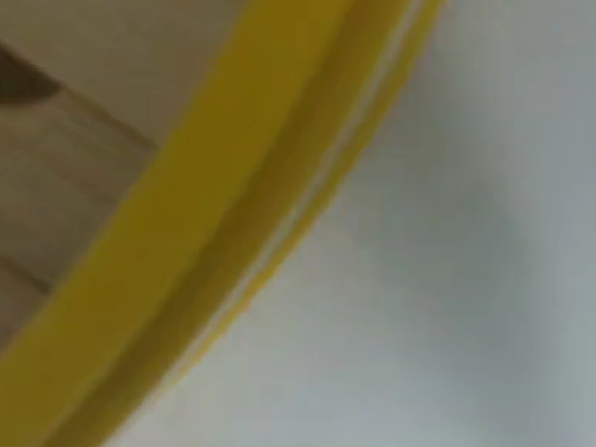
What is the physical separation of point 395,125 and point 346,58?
6.0 cm

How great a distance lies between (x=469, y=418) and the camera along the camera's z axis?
0.140m

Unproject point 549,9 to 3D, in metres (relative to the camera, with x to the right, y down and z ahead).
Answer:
(0.025, -0.022, 0.138)

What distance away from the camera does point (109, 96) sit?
0.109 meters

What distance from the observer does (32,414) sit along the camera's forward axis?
78 millimetres

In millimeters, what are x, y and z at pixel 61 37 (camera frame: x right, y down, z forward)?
(-18, -14, 110)

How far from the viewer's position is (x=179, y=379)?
14.2cm

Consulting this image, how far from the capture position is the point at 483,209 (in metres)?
0.139

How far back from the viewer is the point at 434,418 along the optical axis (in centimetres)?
14.0

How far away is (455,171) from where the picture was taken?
13.9 centimetres

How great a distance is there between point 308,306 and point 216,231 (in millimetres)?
63

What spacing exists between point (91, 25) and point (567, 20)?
0.052 metres

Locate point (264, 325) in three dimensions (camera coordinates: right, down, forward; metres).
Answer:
(-0.003, 0.010, 0.141)

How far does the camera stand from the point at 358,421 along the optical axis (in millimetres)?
141

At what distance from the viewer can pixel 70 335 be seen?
78 mm

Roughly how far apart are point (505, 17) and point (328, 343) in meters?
0.038

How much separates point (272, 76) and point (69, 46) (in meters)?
0.036
